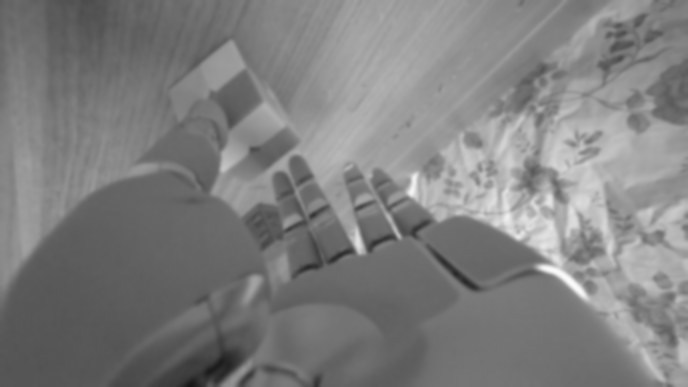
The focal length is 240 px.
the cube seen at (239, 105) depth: 12 centimetres.
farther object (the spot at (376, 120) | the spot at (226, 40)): The spot at (376, 120).
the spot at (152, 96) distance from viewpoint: 14 centimetres.
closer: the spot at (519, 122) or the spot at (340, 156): The spot at (340, 156).
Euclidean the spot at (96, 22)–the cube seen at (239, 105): 7 centimetres.
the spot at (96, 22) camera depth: 11 centimetres.
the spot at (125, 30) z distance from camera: 11 centimetres.
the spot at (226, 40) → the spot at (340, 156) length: 20 centimetres.
